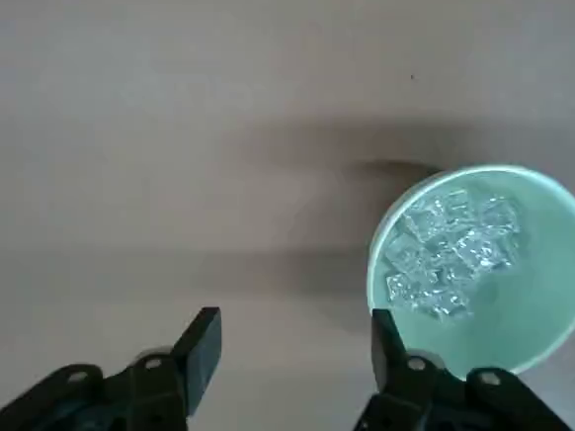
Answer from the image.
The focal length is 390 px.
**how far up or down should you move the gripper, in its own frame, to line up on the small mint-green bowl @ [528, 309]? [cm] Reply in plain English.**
The gripper's vertical error to the small mint-green bowl @ [528, 309], expressed in its own frame, is 2.4 cm down.

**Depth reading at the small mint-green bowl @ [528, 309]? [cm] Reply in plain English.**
In this image, the depth of the small mint-green bowl is roughly 22.7 cm.

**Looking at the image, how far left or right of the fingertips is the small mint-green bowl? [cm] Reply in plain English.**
For the fingers to line up with the small mint-green bowl, the hand should shift 13.2 cm to the right.

